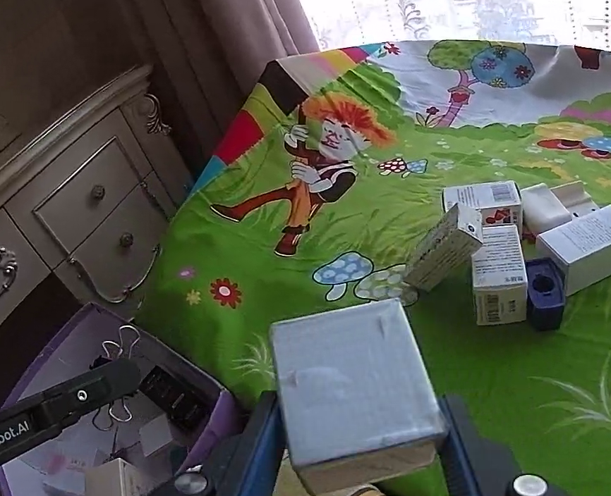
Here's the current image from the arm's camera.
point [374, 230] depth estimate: 43 cm
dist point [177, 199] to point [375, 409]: 83 cm
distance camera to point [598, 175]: 38 cm
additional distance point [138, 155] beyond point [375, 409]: 68 cm
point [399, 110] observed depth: 60 cm
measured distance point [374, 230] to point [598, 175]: 25 cm
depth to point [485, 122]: 53 cm
